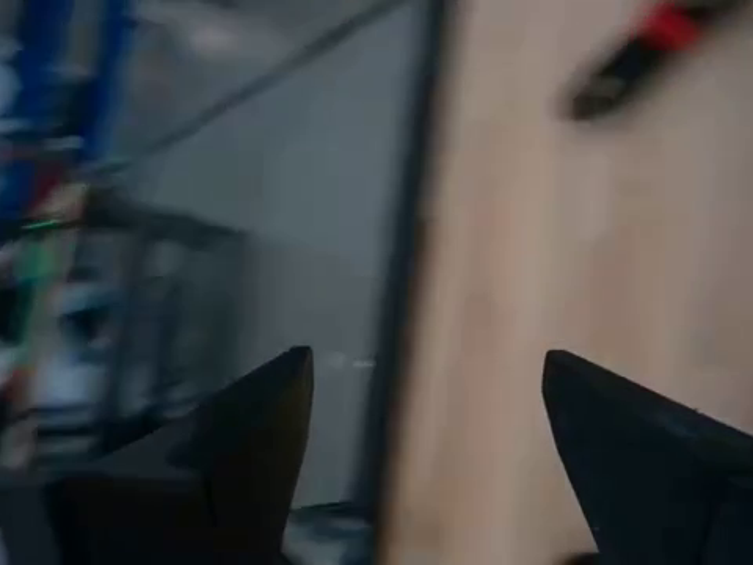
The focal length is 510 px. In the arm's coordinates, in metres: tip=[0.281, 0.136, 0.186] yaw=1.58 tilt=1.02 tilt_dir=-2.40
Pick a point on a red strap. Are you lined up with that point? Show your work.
Red strap: pixel (669, 30)
Going straight down, the gripper lands at: (724, 423)
Gap right in the image ≈ 0.020 m (measured in the arm's xy plane; from this camera angle, the point appears left of the landing spot)
Gap up in the image ≈ 0.204 m
Image right, in the arm's axes = (cos(yaw), sin(yaw)) = (cos(1.58), sin(1.58)) = (-0.009, 1.000)
Image up, in the arm's axes = (-sin(yaw), cos(yaw)) = (-1.000, -0.009)
Move = gap right · image right + gap up · image up = 0.020 · (-0.009, 1.000) + 0.204 · (-1.000, -0.009) = (-0.204, 0.018) m
New position = tip + move = (0.281, 0.136) + (-0.204, 0.018) = (0.077, 0.154) m
Distance to move = √((-0.204)² + 0.018²) = 0.205 m
Lined up (within 0.02 m)? 0.205 ≥ 0.02, so no
